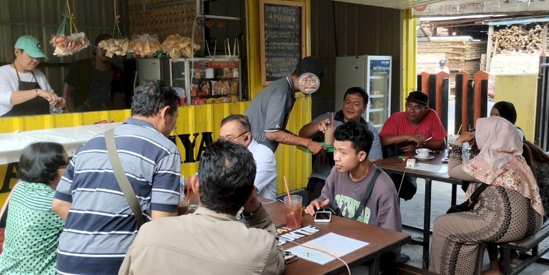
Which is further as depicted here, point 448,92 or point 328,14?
point 448,92

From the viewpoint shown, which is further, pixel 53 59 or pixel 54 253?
pixel 53 59

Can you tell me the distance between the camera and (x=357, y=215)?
3402 mm

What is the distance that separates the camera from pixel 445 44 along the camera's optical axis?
1413 centimetres

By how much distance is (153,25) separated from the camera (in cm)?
727

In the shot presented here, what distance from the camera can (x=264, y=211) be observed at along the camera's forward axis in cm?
235

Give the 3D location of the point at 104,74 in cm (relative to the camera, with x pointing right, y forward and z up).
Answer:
(-204, 604, 76)

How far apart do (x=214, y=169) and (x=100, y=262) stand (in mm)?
808

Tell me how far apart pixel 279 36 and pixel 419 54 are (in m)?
9.06

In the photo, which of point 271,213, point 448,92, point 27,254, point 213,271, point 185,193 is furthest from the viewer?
point 448,92

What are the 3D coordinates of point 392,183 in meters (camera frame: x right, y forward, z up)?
(0.79, 3.37, -0.31)

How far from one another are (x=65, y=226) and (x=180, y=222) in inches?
33.8

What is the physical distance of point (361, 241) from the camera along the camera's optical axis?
8.60ft

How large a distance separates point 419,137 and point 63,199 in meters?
3.92

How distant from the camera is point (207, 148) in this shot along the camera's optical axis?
2.07m

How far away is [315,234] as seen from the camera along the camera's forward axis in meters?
2.74

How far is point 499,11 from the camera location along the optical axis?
27.4ft

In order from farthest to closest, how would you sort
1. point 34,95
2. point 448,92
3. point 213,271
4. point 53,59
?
point 448,92, point 53,59, point 34,95, point 213,271

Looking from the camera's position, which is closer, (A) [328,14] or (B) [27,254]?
(B) [27,254]

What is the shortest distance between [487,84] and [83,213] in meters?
10.1

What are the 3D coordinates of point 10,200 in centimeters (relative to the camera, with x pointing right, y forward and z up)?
(-144, 275, -34)

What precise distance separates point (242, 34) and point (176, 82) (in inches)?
42.1

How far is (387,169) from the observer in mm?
4660
